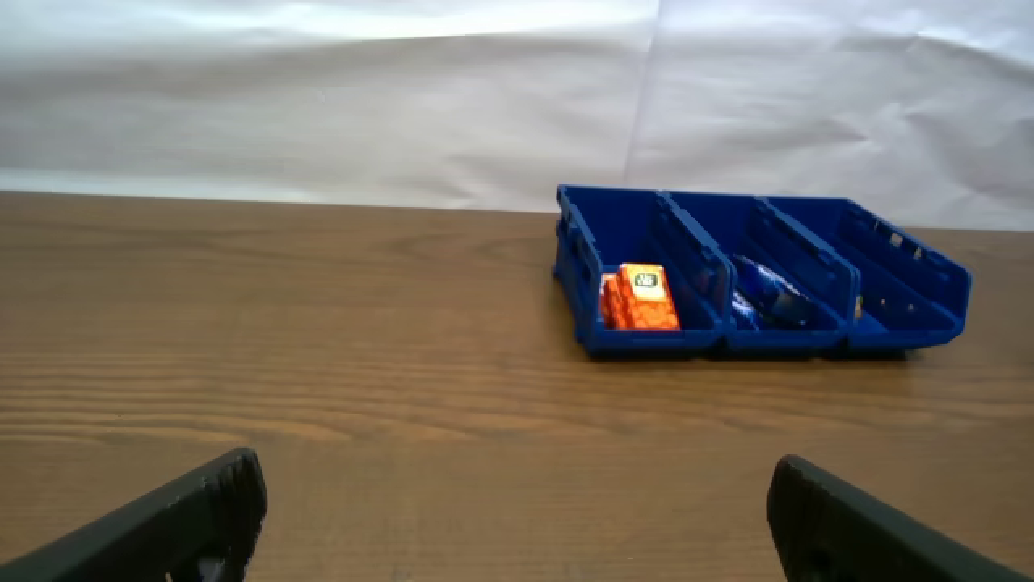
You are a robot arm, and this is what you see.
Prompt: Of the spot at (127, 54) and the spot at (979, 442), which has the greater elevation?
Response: spot at (127, 54)

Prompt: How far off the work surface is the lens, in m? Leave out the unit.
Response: 0.250

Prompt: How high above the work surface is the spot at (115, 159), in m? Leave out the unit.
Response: 0.040

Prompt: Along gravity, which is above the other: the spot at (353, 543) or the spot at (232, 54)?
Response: spot at (232, 54)

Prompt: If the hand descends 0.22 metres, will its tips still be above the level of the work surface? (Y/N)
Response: N

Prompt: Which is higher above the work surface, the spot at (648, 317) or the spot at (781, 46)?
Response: spot at (781, 46)

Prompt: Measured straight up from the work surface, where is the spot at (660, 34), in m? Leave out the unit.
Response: 0.200

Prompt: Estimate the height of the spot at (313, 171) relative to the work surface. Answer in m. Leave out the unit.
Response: 0.037

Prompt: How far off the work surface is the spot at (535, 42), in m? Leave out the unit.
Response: 0.183

